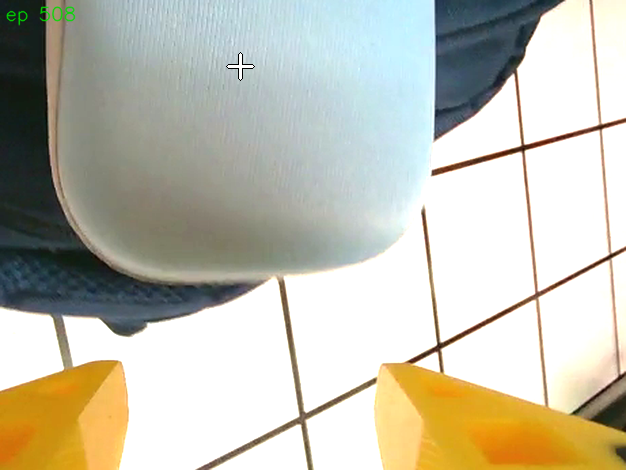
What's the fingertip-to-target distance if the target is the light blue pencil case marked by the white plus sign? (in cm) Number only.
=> 5.5
